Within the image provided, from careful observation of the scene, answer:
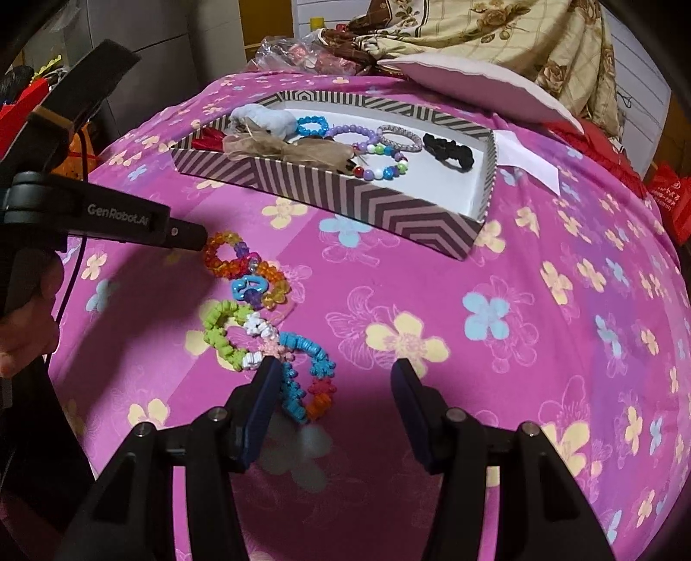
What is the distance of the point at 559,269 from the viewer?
0.165m

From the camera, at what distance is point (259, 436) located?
0.079 metres

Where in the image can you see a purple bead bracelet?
(354,129)

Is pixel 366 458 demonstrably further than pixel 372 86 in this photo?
No

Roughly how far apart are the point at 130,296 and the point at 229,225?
3.99 inches

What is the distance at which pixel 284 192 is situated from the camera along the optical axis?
0.206 m

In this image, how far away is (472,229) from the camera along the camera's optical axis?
14.3 centimetres

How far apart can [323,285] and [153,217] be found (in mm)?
106

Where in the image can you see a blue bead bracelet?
(312, 126)

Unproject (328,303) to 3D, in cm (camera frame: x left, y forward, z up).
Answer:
(0.3, 15.5, -0.5)

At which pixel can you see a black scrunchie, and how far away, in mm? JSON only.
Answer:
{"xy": [449, 151], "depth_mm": 238}

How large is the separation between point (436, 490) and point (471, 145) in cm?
36.6

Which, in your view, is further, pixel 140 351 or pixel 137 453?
pixel 140 351

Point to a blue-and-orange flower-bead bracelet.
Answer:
[309, 376]

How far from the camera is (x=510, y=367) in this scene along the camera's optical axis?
0.413 ft

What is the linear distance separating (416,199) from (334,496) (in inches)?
6.65

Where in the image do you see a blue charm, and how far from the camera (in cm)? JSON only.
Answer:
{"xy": [240, 293], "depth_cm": 15.6}

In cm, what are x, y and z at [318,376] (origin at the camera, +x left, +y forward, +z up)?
(0.7, 12.9, -4.1)

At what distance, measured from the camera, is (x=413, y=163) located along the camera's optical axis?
242 mm

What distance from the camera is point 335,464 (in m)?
0.106

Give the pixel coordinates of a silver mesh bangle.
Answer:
[401, 137]

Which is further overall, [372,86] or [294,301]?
[372,86]

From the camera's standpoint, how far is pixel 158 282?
17.0cm
